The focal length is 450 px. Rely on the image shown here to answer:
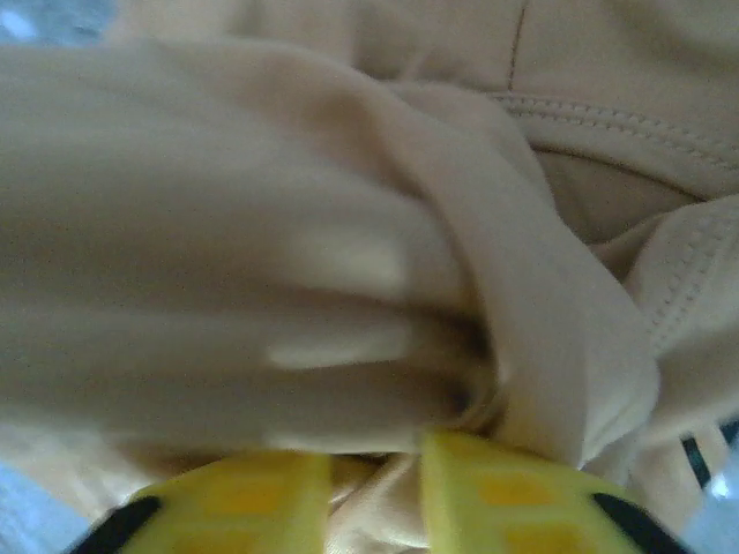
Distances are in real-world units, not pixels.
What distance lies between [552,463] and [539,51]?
93mm

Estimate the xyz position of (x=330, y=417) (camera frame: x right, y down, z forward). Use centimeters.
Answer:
(-0.8, 2.6, 8.4)

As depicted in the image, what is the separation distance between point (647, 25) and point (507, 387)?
0.09 meters

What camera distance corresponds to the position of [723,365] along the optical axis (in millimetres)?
98

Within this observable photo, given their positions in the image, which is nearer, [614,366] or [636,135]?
[614,366]

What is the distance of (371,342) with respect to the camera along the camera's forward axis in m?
0.09

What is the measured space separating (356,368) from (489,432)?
0.092 ft

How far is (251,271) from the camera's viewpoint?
0.276ft

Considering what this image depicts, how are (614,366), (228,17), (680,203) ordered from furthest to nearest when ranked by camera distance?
(228,17), (680,203), (614,366)

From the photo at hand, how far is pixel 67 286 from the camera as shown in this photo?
0.257 ft

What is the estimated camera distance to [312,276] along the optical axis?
0.09m

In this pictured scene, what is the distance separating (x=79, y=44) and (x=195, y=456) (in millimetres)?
220

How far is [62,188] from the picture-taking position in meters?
0.08

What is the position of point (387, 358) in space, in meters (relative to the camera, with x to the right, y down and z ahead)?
(0.003, 0.016, 0.088)

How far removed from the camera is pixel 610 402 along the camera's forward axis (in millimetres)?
82

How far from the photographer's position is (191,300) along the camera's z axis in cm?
8.3

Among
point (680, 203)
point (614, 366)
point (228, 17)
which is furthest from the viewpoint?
point (228, 17)

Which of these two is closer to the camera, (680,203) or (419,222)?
(419,222)

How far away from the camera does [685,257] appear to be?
92mm

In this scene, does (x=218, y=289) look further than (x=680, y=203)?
No

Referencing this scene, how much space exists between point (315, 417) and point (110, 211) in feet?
0.17

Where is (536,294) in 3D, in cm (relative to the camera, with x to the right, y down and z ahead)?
(2.9, 0.3, 7.8)

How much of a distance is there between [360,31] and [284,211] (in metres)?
0.06
